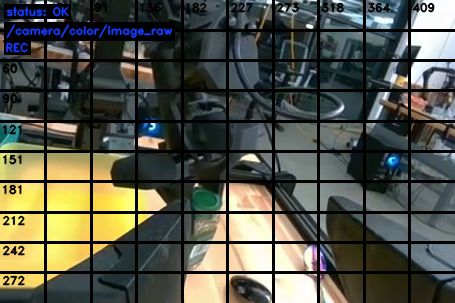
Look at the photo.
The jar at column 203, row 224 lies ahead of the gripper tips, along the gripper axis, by 265 millimetres.
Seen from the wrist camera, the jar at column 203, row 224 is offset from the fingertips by 47 millimetres left.
